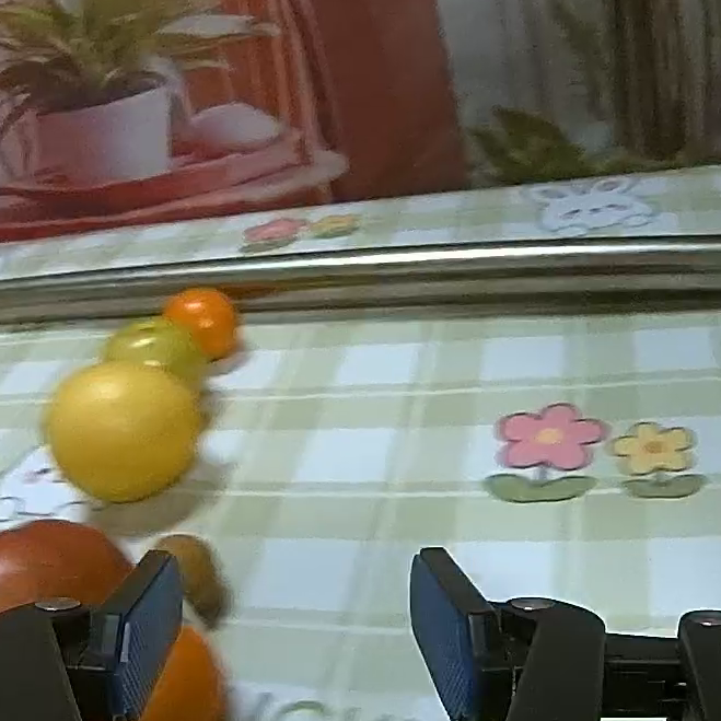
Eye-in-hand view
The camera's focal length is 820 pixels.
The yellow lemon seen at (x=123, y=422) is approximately 0.062 meters in width.
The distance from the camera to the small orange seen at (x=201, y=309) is 0.398 meters.
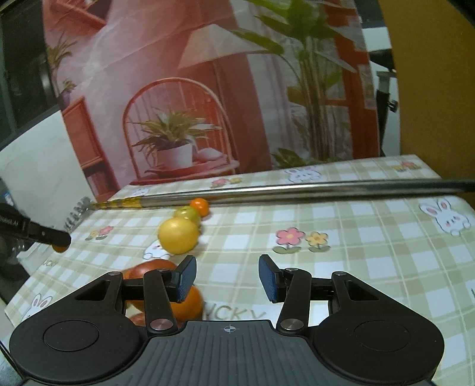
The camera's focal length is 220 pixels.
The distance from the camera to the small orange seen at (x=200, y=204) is 0.411 meters.
